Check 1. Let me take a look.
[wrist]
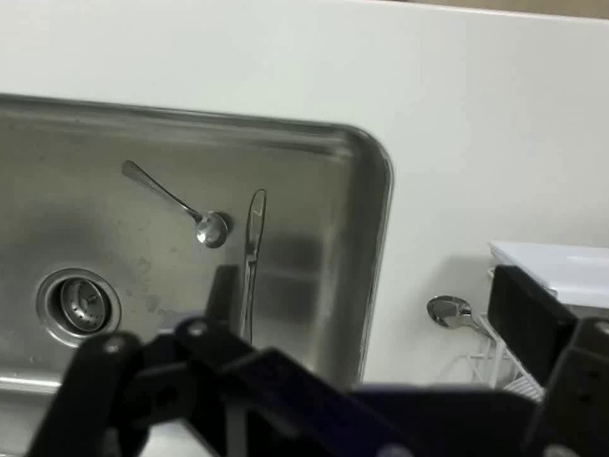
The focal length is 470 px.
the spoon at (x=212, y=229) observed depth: 22.9 in
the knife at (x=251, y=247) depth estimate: 23.2 in
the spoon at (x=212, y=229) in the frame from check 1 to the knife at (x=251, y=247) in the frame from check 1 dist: 2.1 in
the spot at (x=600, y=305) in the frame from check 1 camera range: 12.3 in
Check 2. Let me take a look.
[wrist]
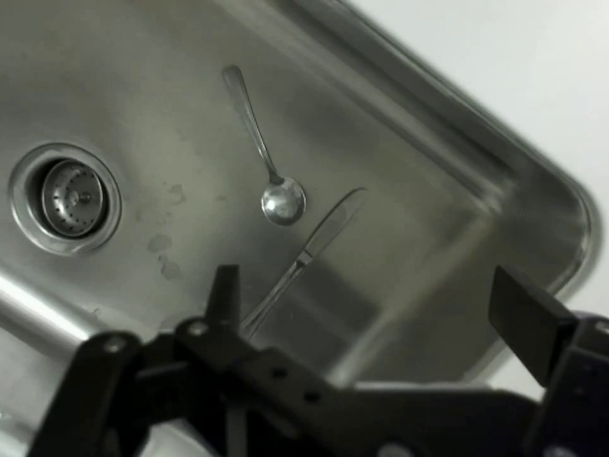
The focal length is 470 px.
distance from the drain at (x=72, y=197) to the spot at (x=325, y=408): 18.1 in
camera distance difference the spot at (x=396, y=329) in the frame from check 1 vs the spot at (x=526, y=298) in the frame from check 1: 13.6 in
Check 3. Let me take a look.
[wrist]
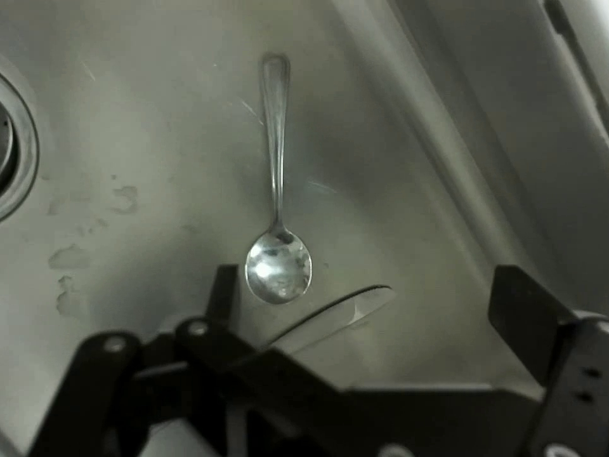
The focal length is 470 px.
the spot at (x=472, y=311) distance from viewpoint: 12.8 in
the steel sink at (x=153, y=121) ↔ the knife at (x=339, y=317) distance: 7.1 in
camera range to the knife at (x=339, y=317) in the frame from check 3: 12.7 in
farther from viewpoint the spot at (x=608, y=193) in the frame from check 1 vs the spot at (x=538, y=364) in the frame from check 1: the spot at (x=608, y=193) in the frame from check 1
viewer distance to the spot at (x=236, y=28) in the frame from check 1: 15.2 in
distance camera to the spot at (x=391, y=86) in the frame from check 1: 15.8 in
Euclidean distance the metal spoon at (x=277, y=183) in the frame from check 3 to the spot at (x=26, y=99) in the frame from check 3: 6.6 in
